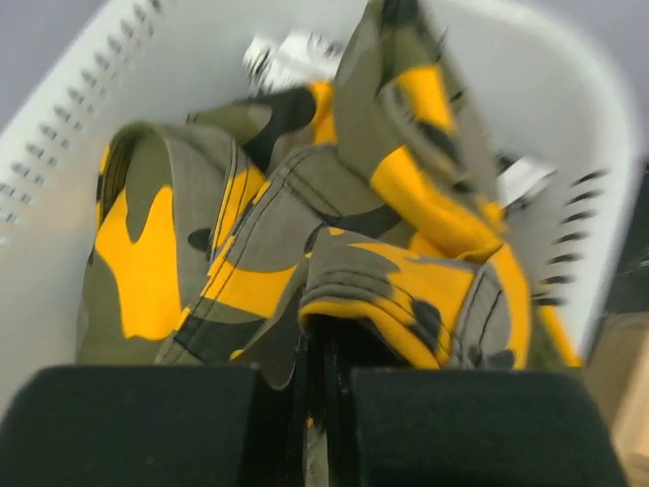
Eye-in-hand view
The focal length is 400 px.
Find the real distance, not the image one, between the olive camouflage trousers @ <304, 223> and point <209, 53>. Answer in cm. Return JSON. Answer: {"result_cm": 16.1}
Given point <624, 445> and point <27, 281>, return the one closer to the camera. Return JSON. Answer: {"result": "point <27, 281>"}
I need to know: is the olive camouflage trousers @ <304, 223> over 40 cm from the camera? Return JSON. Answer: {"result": false}
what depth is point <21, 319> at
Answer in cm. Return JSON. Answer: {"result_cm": 21.7}
